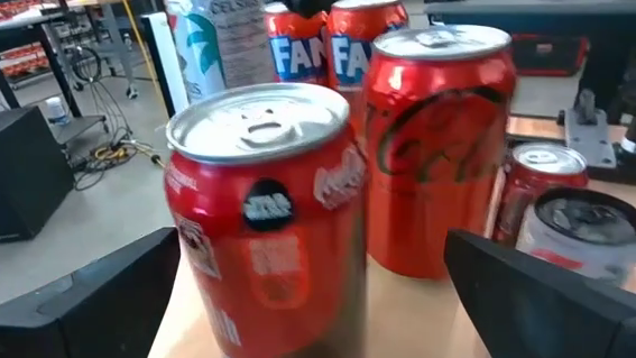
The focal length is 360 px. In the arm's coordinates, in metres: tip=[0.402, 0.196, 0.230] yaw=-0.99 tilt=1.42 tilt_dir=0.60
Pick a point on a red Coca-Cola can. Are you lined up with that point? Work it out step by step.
Red Coca-Cola can: at (267, 218)
Going straight down, the gripper lands at: (313, 244)
Error right in the picture ≈ -0.012 m
Error up in the picture ≈ -0.008 m, ignoring height (the point only appears above the landing spot because of the viewpoint)
Picture right, in the arm's axes = (cos(yaw), sin(yaw)) = (cos(-0.99), sin(-0.99)) = (0.549, -0.836)
Picture up, in the arm's axes = (-sin(yaw), cos(yaw)) = (0.836, 0.549)
Move = error right × picture right + error up × picture up = -0.012 × (0.549, -0.836) + (-0.008) × (0.836, 0.549) = (-0.013, 0.006) m
Target = tip + move = (0.402, 0.196) + (-0.013, 0.006) = (0.389, 0.202) m
Distance to move = √((-0.013)² + 0.006²) = 0.014 m
Lined up (within 0.02 m)? 0.014 < 0.02, so yes
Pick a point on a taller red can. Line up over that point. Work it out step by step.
Taller red can: at (436, 144)
Going straight down, the gripper lands at: (313, 244)
Error right in the picture ≈ 0.055 m
Error up in the picture ≈ 0.053 m
Picture right, in the arm's axes = (cos(yaw), sin(yaw)) = (cos(-0.99), sin(-0.99)) = (0.549, -0.836)
Picture up, in the arm's axes = (-sin(yaw), cos(yaw)) = (0.836, 0.549)
Move = error right × picture right + error up × picture up = 0.055 × (0.549, -0.836) + 0.053 × (0.836, 0.549) = (0.075, -0.017) m
Target = tip + move = (0.402, 0.196) + (0.075, -0.017) = (0.477, 0.179) m
Distance to move = √(0.075² + (-0.017)²) = 0.077 m
Lined up before the move (within 0.02 m)? 0.077 ≥ 0.02, so no
